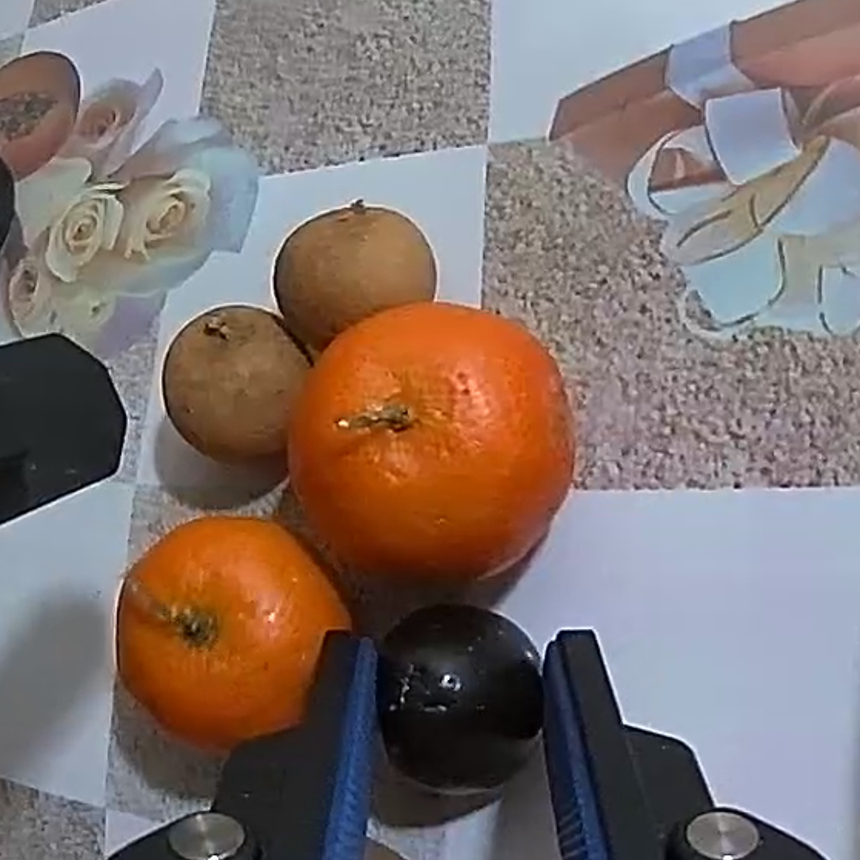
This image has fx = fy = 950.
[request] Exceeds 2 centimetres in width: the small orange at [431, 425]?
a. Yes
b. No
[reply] a. Yes
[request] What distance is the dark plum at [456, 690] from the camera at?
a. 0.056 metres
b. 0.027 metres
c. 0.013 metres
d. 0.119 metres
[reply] d. 0.119 metres
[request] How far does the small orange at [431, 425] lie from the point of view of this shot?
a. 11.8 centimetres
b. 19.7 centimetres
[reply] a. 11.8 centimetres
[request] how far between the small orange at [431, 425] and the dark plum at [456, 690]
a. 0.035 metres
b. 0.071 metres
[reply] a. 0.035 metres
